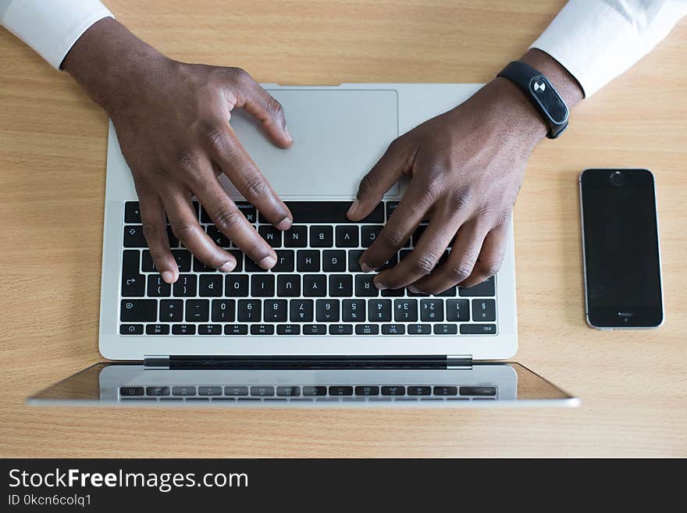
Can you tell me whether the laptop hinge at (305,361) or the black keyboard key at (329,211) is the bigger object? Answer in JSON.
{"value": "laptop hinge"}

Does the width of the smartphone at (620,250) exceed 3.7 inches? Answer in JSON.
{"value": false}

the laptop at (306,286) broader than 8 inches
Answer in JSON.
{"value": true}

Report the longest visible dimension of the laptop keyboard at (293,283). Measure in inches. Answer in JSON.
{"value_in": 10.9}

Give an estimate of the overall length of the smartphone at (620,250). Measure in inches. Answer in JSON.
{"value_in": 4.7}

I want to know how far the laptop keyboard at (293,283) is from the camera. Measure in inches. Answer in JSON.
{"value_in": 23.9}

